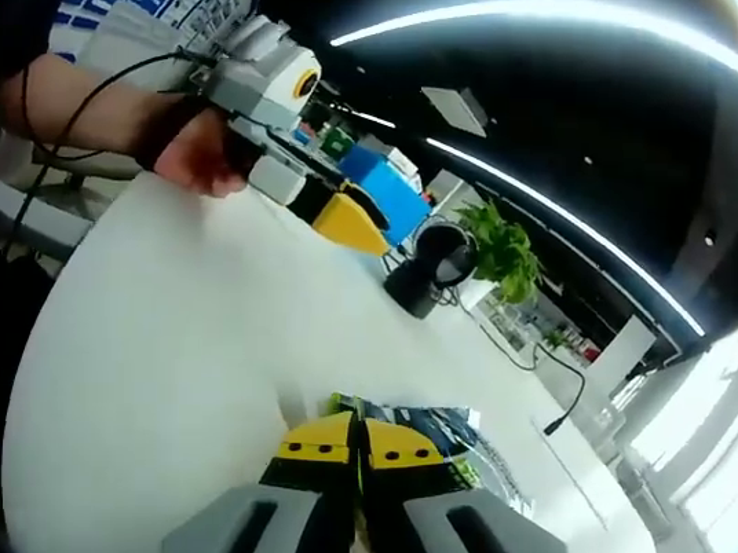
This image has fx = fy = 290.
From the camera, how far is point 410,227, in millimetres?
754 millimetres
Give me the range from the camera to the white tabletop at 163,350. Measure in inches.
3.9 inches
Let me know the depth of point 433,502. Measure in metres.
0.054 metres
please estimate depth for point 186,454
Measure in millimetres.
74 millimetres
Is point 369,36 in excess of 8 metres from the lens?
No
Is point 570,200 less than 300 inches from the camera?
Yes
